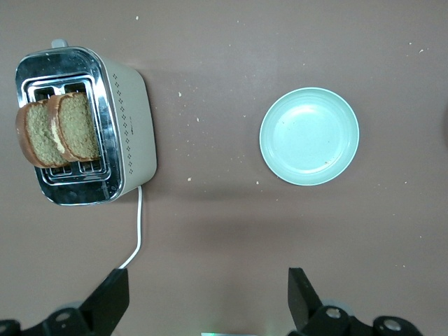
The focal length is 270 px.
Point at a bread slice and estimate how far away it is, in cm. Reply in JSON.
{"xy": [71, 122], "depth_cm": 39.7}
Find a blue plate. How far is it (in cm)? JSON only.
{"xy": [310, 129], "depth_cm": 55.8}
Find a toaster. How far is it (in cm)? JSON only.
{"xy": [63, 69], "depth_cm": 40.5}
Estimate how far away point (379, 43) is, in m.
0.524
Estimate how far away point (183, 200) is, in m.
0.617
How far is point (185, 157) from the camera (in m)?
0.598
